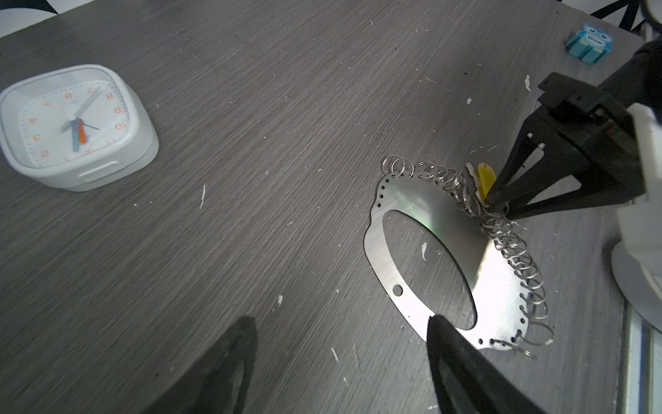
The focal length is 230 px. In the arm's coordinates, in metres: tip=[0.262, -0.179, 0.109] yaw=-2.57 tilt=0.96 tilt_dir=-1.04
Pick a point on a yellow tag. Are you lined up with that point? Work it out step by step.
Yellow tag: pixel (486, 179)
Spot straight below the gripper: (329, 330)
Gap right in the picture ≈ 0.171 m
Gap up in the picture ≈ 0.134 m
Picture right, in the arm's axes = (cos(yaw), sin(yaw)) = (cos(-2.57), sin(-2.57)) = (-0.841, -0.541)
Picture up, in the arm's axes = (-sin(yaw), cos(yaw)) = (0.541, -0.841)
Move = gap right × picture right + gap up × picture up = 0.171 × (-0.841, -0.541) + 0.134 × (0.541, -0.841) = (-0.071, -0.205) m
Target = tip + move = (0.262, -0.179) + (-0.071, -0.205) = (0.191, -0.384) m
Length of the move = √((-0.071)² + (-0.205)²) = 0.217 m
Lined up (within 0.02 m)? 0.217 ≥ 0.02, so no
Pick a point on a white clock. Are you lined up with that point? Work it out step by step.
White clock: pixel (71, 125)
Spot straight below the gripper: (329, 330)
Gap right in the picture ≈ -0.221 m
Gap up in the picture ≈ 0.146 m
Picture right, in the arm's axes = (cos(yaw), sin(yaw)) = (cos(-2.57), sin(-2.57)) = (-0.841, -0.541)
Picture up, in the arm's axes = (-sin(yaw), cos(yaw)) = (0.541, -0.841)
Move = gap right × picture right + gap up × picture up = -0.221 × (-0.841, -0.541) + 0.146 × (0.541, -0.841) = (0.265, -0.003) m
Target = tip + move = (0.262, -0.179) + (0.265, -0.003) = (0.527, -0.182) m
Length of the move = √(0.265² + (-0.003)²) = 0.265 m
Lined up (within 0.02 m)? 0.265 ≥ 0.02, so no
